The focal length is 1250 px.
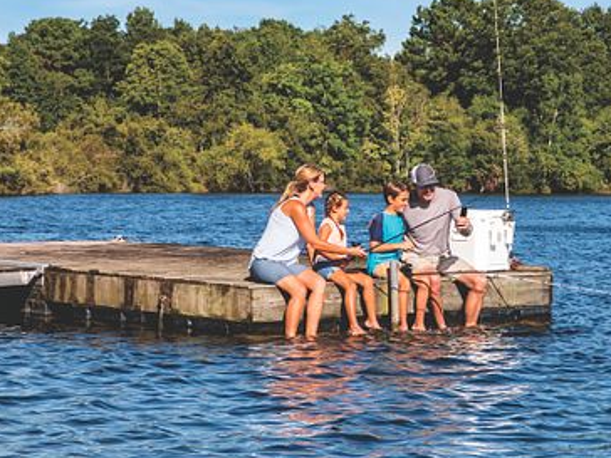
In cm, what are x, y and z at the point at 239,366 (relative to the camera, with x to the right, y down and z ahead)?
(-84, 176, 1613)

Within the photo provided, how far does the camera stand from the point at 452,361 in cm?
1668

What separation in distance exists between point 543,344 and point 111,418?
7843 mm

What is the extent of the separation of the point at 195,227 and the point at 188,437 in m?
42.5

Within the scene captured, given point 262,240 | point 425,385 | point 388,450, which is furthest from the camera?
point 262,240

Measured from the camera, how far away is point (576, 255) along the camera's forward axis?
3979cm

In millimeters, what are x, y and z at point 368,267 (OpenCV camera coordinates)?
(948, 581, 18775)

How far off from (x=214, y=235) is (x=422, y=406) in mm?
34368

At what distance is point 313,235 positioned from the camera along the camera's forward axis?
16.9 meters

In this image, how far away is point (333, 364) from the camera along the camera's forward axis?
16041 mm

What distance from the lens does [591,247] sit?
4418 centimetres

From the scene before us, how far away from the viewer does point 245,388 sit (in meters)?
14.6

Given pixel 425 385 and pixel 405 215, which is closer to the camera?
pixel 425 385

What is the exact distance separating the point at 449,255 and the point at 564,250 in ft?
79.5

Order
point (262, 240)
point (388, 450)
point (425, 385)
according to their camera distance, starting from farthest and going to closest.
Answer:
point (262, 240)
point (425, 385)
point (388, 450)

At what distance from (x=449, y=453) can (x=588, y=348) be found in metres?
7.53

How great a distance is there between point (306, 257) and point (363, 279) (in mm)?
4534

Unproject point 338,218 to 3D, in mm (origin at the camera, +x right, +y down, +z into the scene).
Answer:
(471, -144, 17929)

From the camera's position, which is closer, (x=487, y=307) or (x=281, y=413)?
(x=281, y=413)

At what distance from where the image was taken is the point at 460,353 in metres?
17.4

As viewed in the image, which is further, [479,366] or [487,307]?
[487,307]

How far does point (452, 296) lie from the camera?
1967cm

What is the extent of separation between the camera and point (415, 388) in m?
14.7
